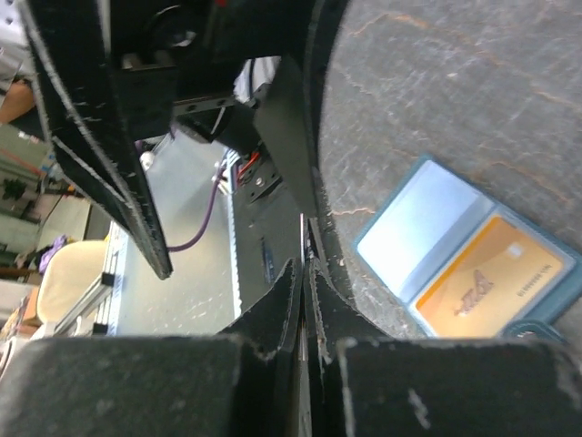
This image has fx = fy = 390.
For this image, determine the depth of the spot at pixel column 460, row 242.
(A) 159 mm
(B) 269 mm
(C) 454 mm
B
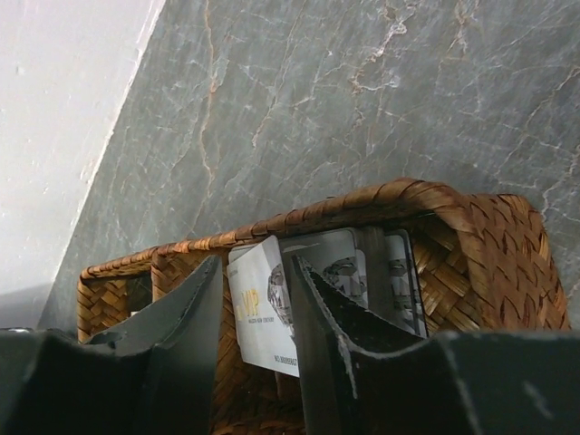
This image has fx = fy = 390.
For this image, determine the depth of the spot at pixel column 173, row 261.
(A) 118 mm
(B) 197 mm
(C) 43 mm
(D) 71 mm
B
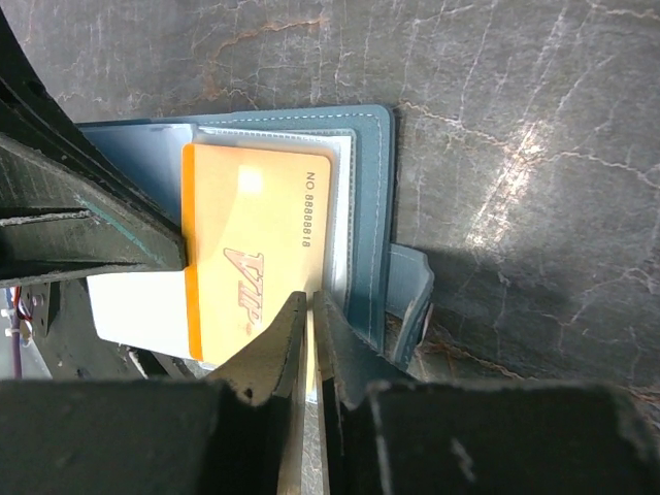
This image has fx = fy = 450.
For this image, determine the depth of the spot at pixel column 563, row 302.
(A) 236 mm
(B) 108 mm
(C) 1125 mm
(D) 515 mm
B
